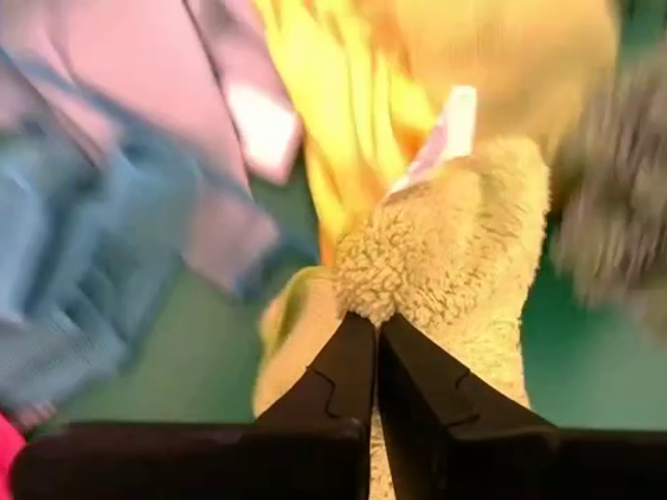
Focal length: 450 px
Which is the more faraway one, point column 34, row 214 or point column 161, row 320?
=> point column 161, row 320
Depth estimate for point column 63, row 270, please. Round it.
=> 7 inches
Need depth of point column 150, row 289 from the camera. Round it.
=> 9 inches
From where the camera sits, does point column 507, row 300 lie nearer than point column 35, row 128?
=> yes
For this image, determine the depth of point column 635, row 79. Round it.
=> 7 inches
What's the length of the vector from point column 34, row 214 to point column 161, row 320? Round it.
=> 3 inches
